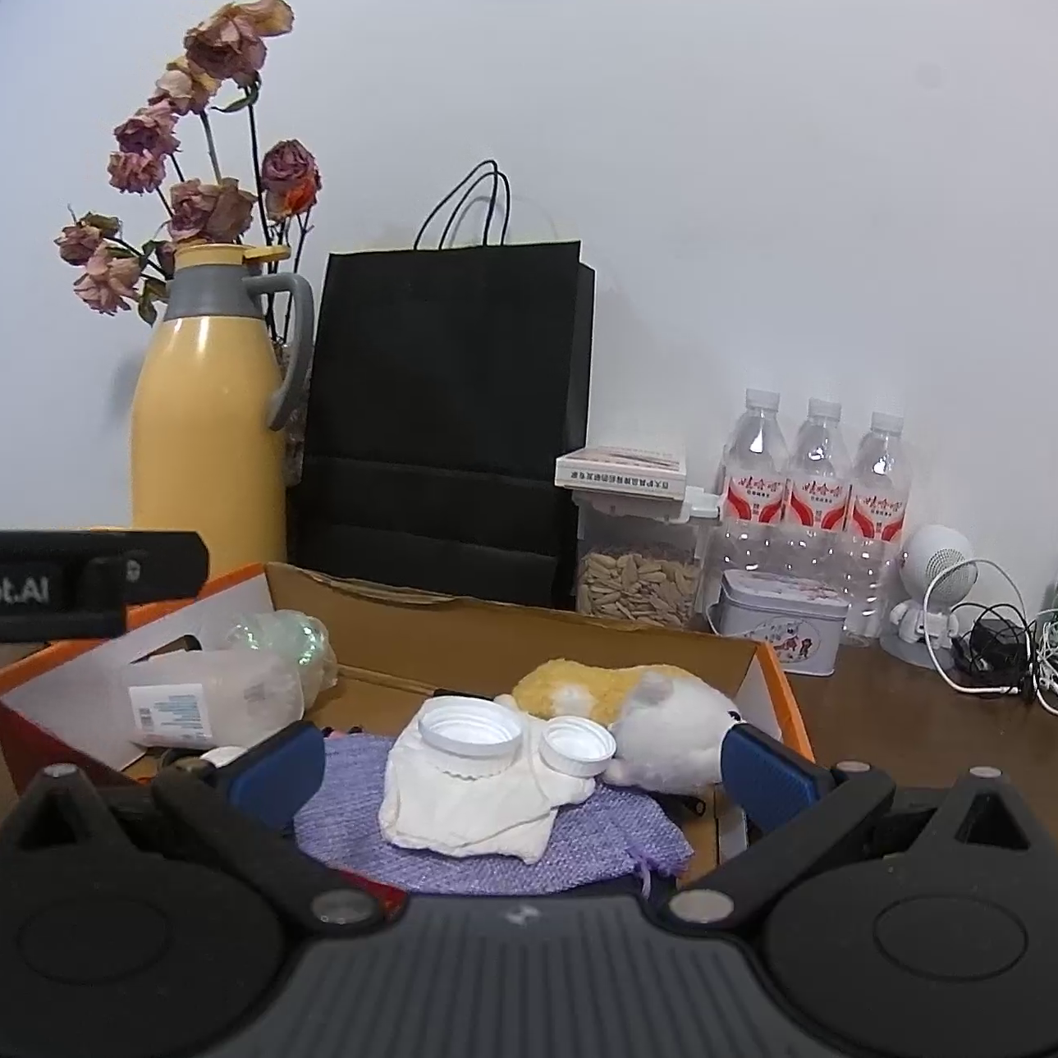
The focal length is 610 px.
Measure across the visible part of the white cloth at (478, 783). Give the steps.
Actual size: about 7.7 cm
Edge pixels: (385, 775), (590, 794)
Size in the image = sqrt((590 - 385)^2 + (794 - 775)^2) = 206 px
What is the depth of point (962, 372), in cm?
47.4
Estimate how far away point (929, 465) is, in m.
0.508
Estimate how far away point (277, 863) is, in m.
0.063
